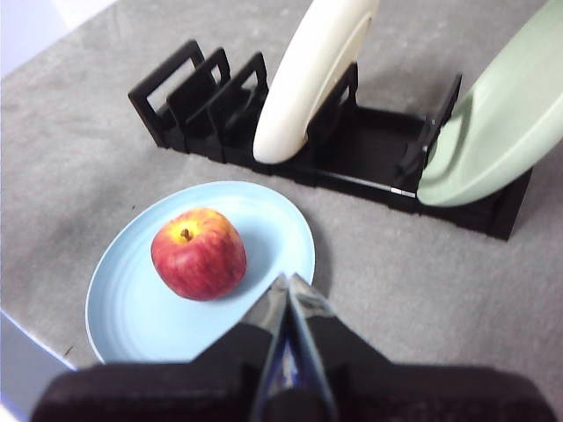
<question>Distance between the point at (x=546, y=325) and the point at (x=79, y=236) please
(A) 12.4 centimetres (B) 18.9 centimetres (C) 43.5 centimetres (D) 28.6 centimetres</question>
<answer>C</answer>
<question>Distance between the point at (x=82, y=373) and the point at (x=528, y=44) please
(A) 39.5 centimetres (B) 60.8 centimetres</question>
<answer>A</answer>
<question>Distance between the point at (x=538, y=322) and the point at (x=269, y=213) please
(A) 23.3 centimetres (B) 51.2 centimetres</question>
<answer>A</answer>
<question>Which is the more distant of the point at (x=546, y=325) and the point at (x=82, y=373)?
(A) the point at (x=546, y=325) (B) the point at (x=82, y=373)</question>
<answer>A</answer>
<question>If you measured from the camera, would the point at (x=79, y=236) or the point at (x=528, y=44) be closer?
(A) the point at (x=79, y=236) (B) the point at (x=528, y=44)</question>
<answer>B</answer>
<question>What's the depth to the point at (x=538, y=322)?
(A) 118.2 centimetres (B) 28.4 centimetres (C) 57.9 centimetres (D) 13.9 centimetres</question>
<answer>B</answer>
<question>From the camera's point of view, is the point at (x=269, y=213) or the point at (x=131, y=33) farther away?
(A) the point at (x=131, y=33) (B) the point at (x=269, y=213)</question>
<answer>A</answer>
